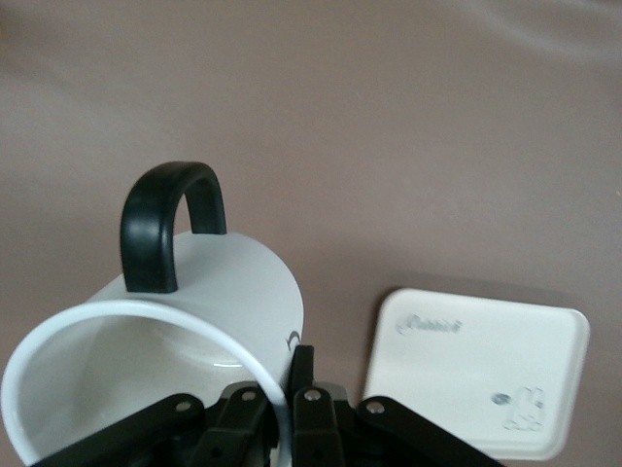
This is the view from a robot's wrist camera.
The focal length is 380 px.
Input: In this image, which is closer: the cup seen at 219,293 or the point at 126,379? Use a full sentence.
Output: Of the cup seen at 219,293 and the point at 126,379, the lower depth value goes to the cup seen at 219,293.
